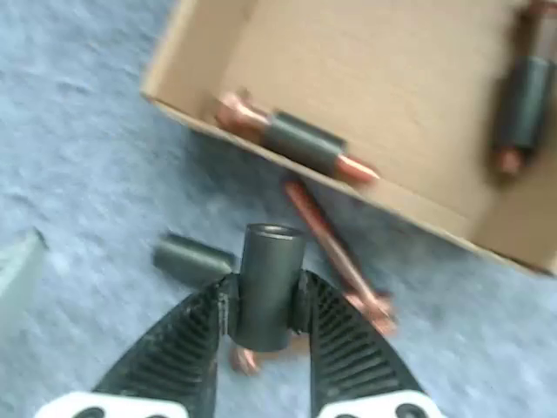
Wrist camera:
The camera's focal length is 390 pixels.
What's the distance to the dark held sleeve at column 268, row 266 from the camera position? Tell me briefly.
Measured from the camera, the dark held sleeve at column 268, row 266 is 4.3 inches away.
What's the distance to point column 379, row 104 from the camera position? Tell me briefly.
Measured from the camera, point column 379, row 104 is 6.8 inches away.
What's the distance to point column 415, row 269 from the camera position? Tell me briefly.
Measured from the camera, point column 415, row 269 is 7.0 inches away.
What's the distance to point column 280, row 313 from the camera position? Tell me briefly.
Measured from the camera, point column 280, row 313 is 4.5 inches away.
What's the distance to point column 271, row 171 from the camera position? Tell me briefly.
Measured from the camera, point column 271, row 171 is 7.1 inches away.
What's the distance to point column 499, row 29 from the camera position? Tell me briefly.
Measured from the camera, point column 499, row 29 is 6.5 inches away.
